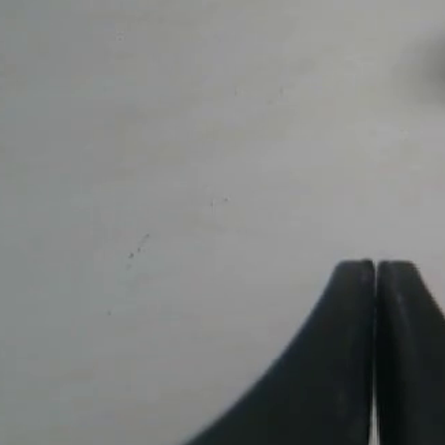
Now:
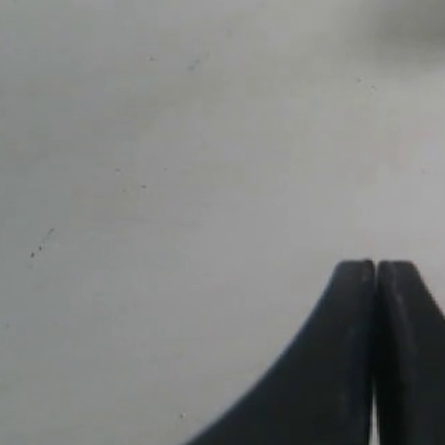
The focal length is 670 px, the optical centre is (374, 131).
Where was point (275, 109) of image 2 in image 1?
[338, 139]
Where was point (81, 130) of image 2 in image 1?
[174, 152]
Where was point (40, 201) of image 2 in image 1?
[138, 211]
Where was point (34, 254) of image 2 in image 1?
[133, 256]
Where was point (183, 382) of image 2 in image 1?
[256, 370]
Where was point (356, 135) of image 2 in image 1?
[408, 164]
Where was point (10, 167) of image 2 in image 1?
[114, 181]
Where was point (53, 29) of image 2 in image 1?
[152, 65]
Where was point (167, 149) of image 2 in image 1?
[246, 170]
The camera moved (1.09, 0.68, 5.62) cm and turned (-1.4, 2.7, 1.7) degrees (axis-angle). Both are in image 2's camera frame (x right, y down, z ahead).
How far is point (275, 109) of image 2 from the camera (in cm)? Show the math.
Same point in image 1: (338, 139)
Lens distortion: small
With the camera's turn undone = (338, 139) rotated by (1.4, -2.7, -1.7) degrees = (306, 124)
Shift in x = 306 − 275 = 31 px
Pixels from centre = 306 − 374 = -68 px
Depth = (focal length × move right − pixels from centre × move ahead) / shift = (670 × 1.09 − (-68) × 5.62) / 31 = (730.3 − (-382.16)) / 31 = 1112.46 / 31 = 35.9 cm
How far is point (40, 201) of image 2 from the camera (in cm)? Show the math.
Same point in image 1: (138, 211)
Lens distortion: small
With the camera's turn undone = (138, 211) rotated by (1.4, -2.7, -1.7) degrees = (105, 203)
Shift in x = 105 − 40 = 65 px
Pixels from centre = 105 − 374 = -269 px
Depth = (focal length × move right − pixels from centre × move ahead) / shift = (670 × 1.09 − (-269) × 5.62) / 65 = (730.3 − (-1511.78)) / 65 = 2242.08 / 65 = 34.5 cm
